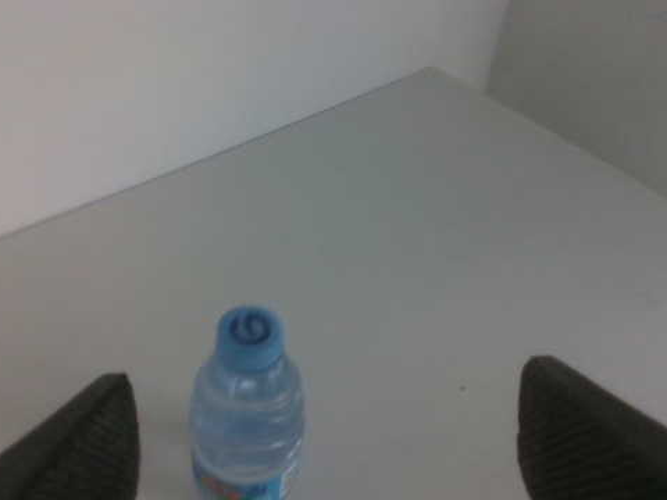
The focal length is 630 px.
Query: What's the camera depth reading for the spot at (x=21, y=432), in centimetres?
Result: 42.0
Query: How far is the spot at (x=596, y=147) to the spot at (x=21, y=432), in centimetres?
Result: 77.9
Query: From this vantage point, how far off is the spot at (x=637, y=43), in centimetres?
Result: 77.7
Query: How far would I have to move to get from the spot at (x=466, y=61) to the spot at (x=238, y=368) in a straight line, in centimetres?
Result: 65.9
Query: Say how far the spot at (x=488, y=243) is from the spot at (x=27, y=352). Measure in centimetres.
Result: 39.2
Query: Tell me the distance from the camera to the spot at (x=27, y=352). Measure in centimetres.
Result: 46.4
